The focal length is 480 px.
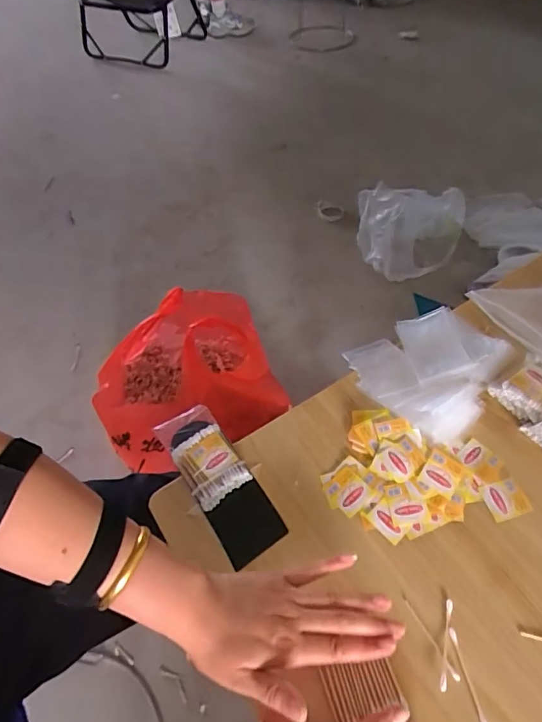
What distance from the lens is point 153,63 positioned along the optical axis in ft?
7.201

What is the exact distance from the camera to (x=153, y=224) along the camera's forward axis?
1666 millimetres

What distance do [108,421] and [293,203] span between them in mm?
1196

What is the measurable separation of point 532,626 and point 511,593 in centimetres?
2.9

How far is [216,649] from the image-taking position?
37.4 centimetres

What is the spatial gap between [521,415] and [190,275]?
1187 millimetres

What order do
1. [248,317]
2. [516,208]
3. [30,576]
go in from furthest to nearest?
[516,208], [248,317], [30,576]

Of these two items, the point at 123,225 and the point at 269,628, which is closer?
the point at 269,628

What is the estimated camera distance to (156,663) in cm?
89.4

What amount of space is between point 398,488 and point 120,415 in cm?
49.1

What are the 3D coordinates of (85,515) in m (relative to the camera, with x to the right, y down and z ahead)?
(-0.138, 0.116, 0.368)

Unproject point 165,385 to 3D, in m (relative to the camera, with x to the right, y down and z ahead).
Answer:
(-0.222, 0.051, 1.039)

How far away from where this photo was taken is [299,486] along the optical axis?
1.683ft

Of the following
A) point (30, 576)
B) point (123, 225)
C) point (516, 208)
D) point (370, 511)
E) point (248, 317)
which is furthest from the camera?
point (123, 225)

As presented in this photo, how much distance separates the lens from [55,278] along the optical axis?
5.406ft

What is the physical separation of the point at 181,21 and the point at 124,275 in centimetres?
160.7

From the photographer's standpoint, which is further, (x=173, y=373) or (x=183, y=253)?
(x=183, y=253)

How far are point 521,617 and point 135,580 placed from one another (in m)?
0.336

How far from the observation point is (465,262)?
58.72 inches

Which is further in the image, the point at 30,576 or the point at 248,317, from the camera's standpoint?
the point at 248,317

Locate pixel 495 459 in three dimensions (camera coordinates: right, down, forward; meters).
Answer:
(0.246, 0.108, 0.505)

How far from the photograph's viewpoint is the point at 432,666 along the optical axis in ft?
1.299

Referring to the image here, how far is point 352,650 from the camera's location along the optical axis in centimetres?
37.9
